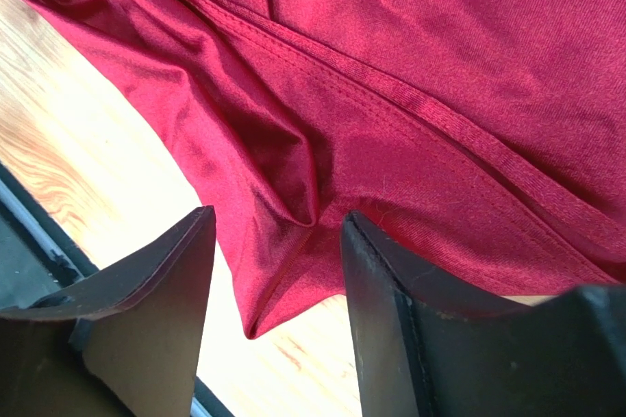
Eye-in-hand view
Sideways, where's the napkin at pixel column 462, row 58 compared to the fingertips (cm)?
Right by 6 cm
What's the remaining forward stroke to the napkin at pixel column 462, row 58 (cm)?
About 4 cm
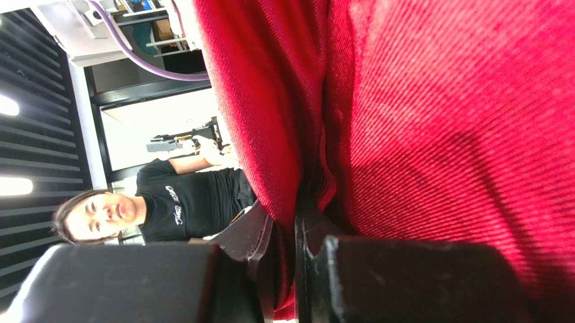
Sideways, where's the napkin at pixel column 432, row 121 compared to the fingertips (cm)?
Right by 4 cm
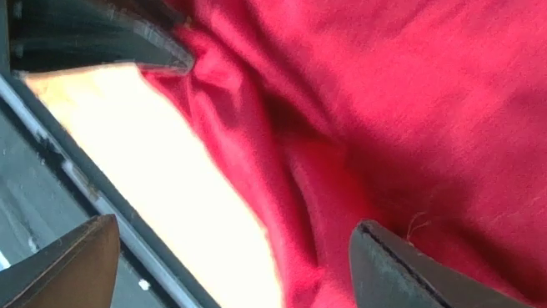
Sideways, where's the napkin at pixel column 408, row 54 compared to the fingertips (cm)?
Right by 7 cm
